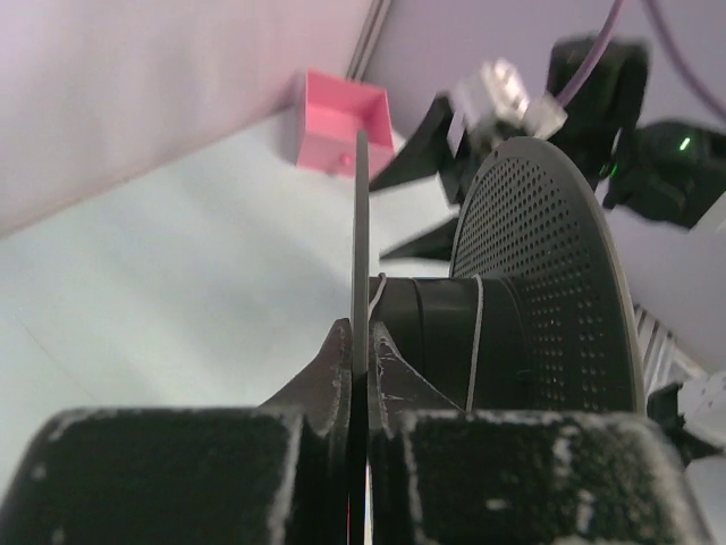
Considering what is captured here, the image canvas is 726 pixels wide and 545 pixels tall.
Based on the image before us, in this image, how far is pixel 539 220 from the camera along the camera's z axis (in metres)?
0.156

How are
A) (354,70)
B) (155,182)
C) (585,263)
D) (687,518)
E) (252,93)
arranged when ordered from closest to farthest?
(687,518)
(585,263)
(155,182)
(252,93)
(354,70)

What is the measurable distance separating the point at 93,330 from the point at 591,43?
21.76 inches

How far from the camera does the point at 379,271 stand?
0.676m

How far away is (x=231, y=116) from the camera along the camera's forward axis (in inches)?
28.07

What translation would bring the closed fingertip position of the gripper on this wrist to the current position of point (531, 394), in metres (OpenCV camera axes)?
(0.060, 0.024, 0.007)

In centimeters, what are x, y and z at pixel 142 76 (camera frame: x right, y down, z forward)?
(-26.7, -23.7, 52.2)

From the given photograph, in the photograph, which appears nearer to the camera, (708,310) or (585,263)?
(585,263)

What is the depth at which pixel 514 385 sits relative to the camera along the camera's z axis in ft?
0.526

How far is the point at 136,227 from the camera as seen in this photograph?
22.79 inches

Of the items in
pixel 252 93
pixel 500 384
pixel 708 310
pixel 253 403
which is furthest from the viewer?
pixel 708 310

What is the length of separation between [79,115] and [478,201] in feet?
1.593

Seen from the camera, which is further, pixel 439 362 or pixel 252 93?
pixel 252 93

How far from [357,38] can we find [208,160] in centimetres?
40.5

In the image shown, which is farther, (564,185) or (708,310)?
(708,310)

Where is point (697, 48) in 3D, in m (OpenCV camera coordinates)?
(0.446, -0.307, 0.594)

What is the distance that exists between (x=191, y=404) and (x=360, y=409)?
459 mm

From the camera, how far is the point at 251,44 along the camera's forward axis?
0.634 metres

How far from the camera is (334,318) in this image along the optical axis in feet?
1.995

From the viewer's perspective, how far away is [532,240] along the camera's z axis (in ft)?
0.524

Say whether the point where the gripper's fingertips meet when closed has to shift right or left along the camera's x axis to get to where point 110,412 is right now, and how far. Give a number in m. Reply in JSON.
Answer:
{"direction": "left", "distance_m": 0.019}

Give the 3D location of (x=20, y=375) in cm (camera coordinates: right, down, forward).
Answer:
(-35.3, 10.1, 44.8)

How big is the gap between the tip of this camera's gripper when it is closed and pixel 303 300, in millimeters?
466

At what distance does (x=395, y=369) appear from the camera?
0.099 meters

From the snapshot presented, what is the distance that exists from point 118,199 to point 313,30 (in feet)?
1.350

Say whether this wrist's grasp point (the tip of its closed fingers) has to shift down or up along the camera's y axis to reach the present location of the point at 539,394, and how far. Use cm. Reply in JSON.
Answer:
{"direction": "down", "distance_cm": 2.3}

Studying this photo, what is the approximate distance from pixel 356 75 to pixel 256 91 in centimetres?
28.0
